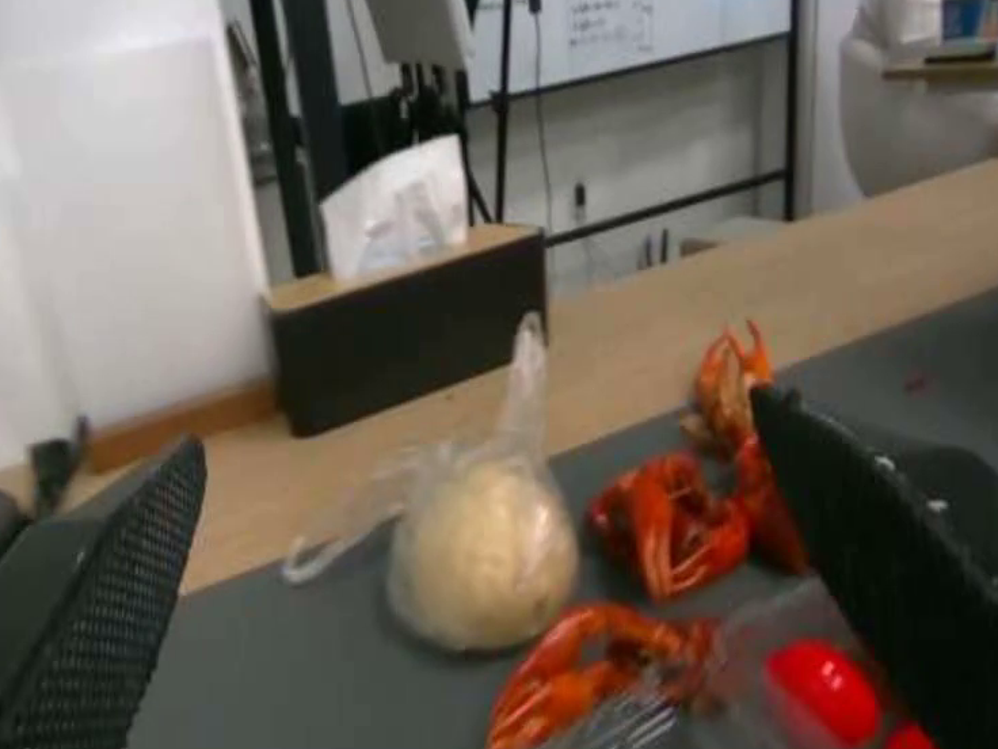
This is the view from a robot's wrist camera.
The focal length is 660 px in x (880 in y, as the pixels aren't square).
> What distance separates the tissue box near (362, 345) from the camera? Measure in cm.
49.5
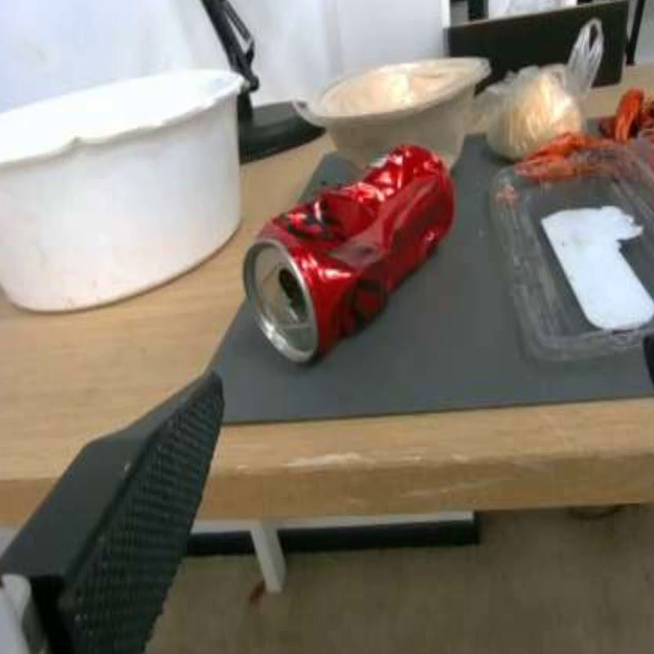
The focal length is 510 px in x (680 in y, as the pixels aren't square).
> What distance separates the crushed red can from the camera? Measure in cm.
25.7
